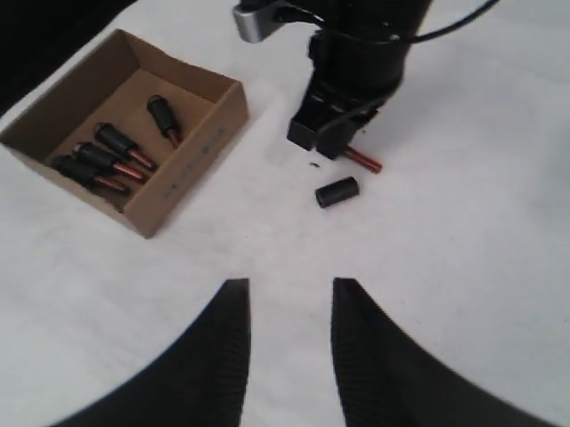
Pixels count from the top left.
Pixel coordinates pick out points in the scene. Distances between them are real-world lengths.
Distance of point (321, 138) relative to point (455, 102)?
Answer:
About 159 mm
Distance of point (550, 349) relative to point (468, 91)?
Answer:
About 234 mm
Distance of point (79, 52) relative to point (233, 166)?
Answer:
About 235 mm
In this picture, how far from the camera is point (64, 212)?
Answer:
About 383 mm
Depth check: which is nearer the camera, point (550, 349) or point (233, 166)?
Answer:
Point (550, 349)
